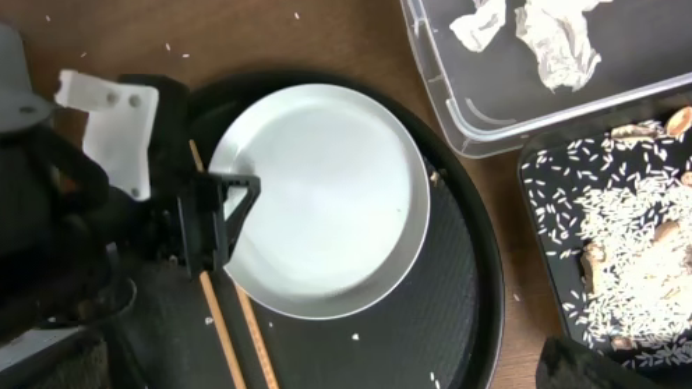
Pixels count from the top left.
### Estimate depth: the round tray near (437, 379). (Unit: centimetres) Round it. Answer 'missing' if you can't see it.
I'd say 35 cm.

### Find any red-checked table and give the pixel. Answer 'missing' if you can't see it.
missing

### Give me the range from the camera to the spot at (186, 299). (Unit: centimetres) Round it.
Roughly 40 cm from the viewpoint.

